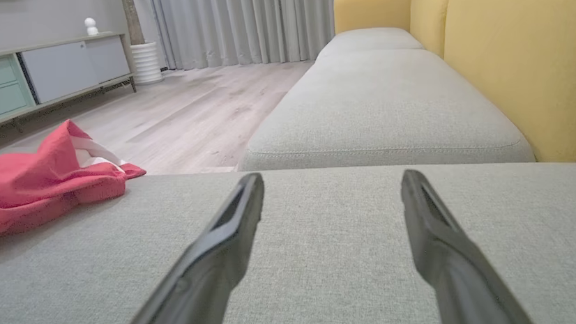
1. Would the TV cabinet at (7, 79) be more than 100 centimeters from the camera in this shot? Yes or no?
yes
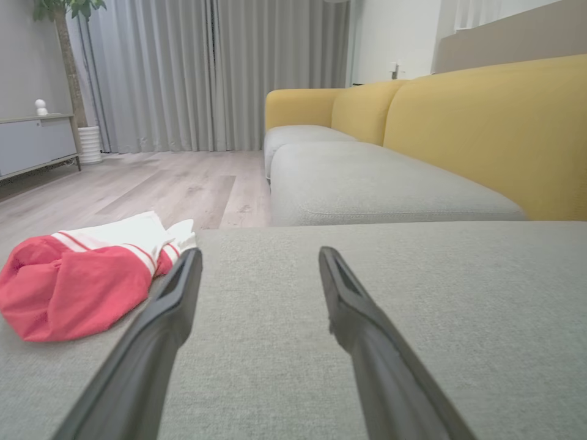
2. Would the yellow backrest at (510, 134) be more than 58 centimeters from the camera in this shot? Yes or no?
yes
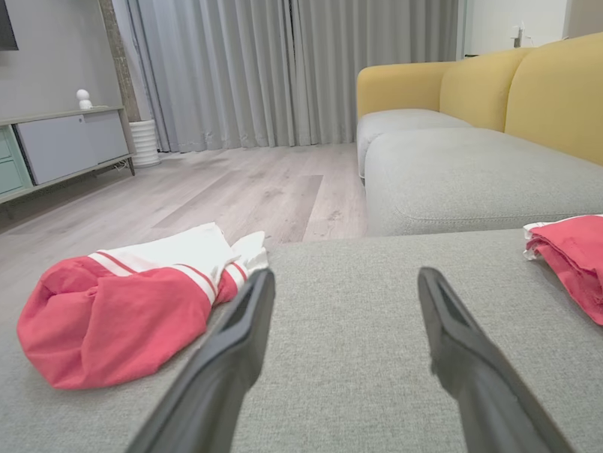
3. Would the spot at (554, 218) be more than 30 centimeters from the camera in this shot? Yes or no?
yes
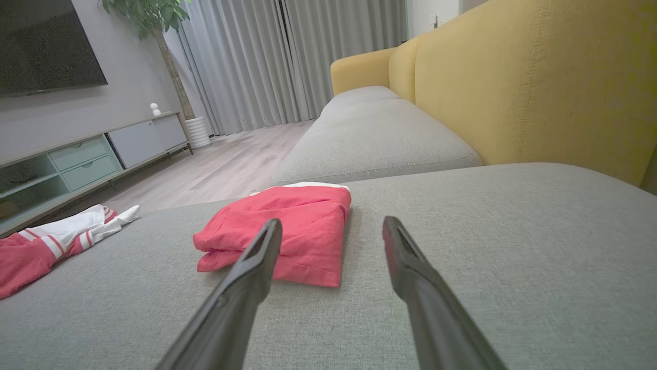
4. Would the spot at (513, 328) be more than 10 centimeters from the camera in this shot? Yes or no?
yes
